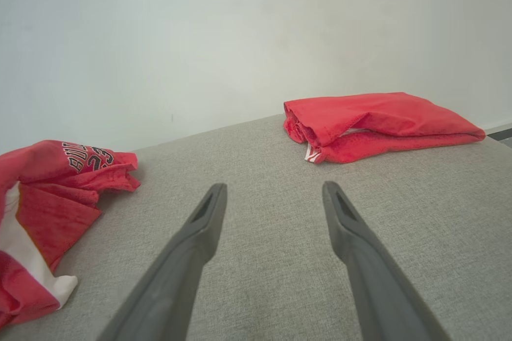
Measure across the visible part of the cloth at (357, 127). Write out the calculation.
Real size ≈ 22.2 cm
Opposite edges: (288, 133), (466, 120)
Size in pixels = √((466 − 288)² + (133 − 120)²) = 178 px
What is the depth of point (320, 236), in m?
0.198
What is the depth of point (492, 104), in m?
0.707
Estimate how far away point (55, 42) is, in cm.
44.7
